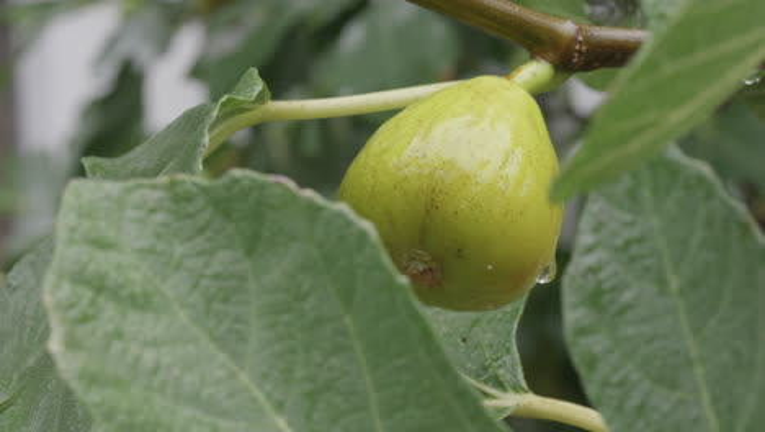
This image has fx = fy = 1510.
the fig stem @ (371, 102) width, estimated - 4 mm
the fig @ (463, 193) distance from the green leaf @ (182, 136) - 64 mm
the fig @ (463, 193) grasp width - 44 mm
